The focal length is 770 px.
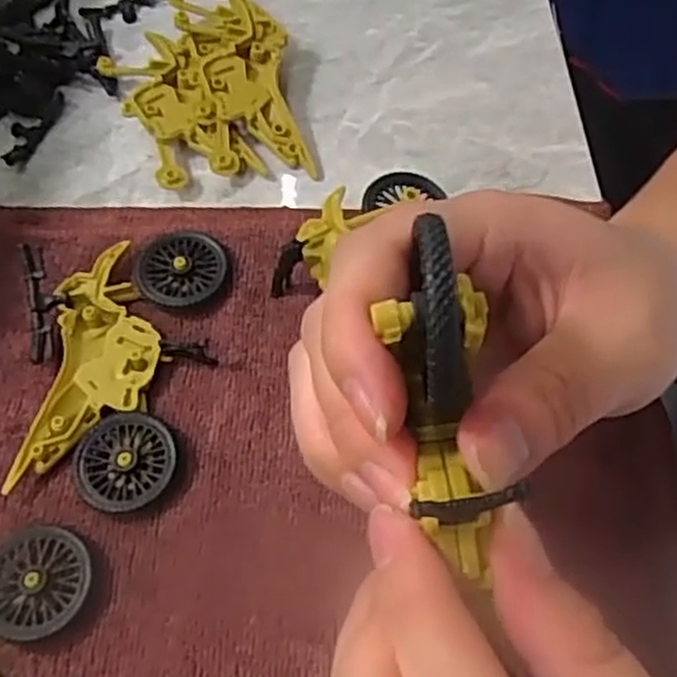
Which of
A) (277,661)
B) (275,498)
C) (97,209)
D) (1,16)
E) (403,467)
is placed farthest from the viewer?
(1,16)

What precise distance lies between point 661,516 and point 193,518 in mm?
164

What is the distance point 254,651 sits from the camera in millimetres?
256

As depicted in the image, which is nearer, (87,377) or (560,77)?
(87,377)

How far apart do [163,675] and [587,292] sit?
182 millimetres

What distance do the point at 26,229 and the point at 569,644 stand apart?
0.964 ft

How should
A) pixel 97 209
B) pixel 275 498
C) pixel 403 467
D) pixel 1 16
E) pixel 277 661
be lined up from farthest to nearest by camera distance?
1. pixel 1 16
2. pixel 97 209
3. pixel 275 498
4. pixel 277 661
5. pixel 403 467

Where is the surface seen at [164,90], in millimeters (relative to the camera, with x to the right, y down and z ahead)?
(-85, -122, 379)

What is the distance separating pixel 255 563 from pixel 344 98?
0.23m

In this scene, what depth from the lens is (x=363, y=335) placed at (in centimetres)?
15.2

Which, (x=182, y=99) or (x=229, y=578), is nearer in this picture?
(x=229, y=578)

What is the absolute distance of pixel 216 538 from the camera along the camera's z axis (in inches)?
10.78

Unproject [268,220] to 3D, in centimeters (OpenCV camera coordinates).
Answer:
(-3.1, -5.3, 34.5)

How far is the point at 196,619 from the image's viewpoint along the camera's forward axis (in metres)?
0.26

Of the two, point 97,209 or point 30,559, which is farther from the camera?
point 97,209

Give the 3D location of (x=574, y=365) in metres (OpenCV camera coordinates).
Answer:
(0.051, 0.006, 0.165)

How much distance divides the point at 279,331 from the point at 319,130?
120mm

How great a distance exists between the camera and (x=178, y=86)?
0.39 meters

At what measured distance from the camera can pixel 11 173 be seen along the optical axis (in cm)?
37.6

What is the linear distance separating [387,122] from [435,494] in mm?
265

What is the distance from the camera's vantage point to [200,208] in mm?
355

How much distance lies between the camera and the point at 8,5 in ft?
1.41

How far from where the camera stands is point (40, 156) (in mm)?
380
